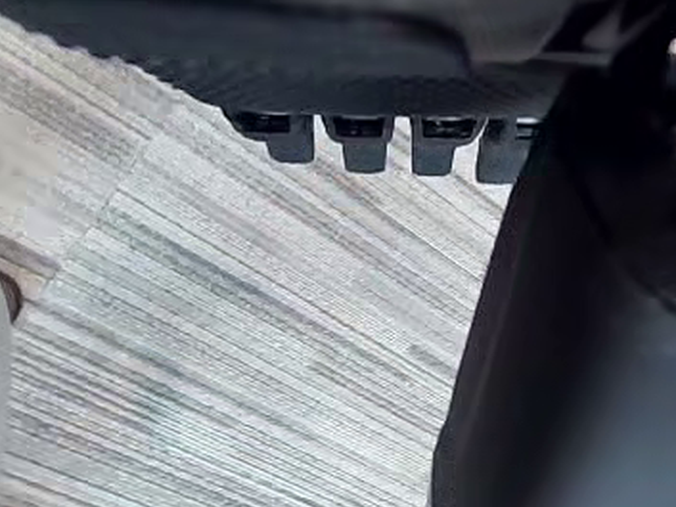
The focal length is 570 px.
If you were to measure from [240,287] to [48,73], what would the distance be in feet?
0.785

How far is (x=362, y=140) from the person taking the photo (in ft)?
0.378

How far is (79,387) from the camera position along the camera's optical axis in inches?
20.70

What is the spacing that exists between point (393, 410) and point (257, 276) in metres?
0.204

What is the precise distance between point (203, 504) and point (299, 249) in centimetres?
25.1

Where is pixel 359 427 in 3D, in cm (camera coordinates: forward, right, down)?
(60.0, 2.3, 18.0)

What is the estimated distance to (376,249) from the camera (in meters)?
0.599

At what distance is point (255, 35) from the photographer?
0.058 metres

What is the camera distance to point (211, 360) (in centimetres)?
55.6

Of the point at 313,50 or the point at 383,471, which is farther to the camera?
the point at 383,471

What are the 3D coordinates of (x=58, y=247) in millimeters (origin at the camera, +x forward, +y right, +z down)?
(516, -231, -6)

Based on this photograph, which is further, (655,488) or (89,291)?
(89,291)

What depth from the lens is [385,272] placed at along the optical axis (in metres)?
0.603

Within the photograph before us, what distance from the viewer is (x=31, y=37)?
0.504m

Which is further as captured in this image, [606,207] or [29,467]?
[29,467]

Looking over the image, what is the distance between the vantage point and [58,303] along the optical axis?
518mm

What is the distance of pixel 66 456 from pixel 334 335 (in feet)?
0.814

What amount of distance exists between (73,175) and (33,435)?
8.61 inches

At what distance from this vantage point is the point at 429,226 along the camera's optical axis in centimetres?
61.7

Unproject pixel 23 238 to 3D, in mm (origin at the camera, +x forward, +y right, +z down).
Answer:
(509, -254, -13)

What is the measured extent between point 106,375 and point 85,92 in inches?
9.59
